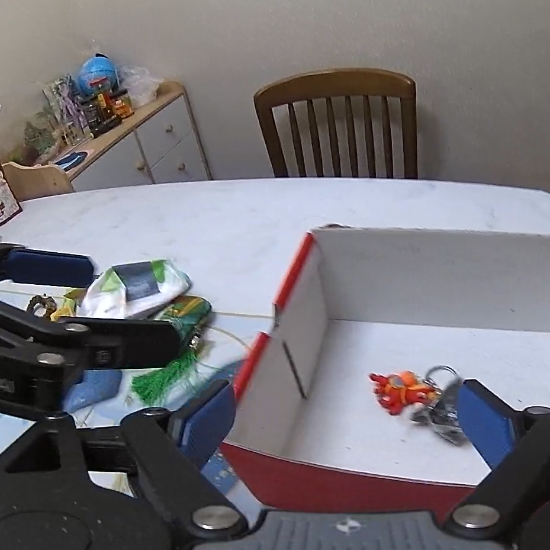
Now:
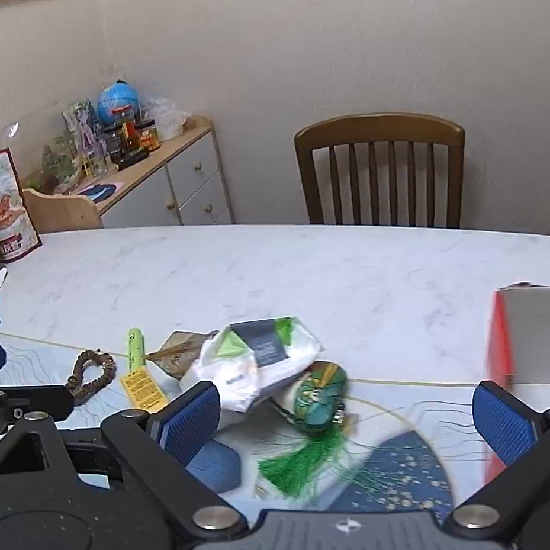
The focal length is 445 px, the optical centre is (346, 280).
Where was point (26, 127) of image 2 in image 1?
[8, 107]
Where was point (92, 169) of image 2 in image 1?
[71, 139]
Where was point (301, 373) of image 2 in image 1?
[165, 305]
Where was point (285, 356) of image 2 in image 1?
[157, 291]
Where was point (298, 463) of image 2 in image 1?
[156, 379]
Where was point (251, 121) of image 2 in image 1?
[219, 83]
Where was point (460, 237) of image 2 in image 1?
[360, 185]
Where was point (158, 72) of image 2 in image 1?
[132, 43]
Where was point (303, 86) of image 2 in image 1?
[264, 47]
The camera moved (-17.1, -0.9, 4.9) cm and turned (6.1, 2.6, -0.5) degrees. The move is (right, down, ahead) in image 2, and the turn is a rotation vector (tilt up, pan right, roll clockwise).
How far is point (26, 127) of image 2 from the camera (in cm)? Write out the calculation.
In image 1: (8, 107)
Lens distortion: too large to triangulate
Depth ≈ 82.8 cm
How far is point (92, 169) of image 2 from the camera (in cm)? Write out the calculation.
In image 1: (71, 139)
Lens distortion: too large to triangulate
Depth ≈ 103.8 cm
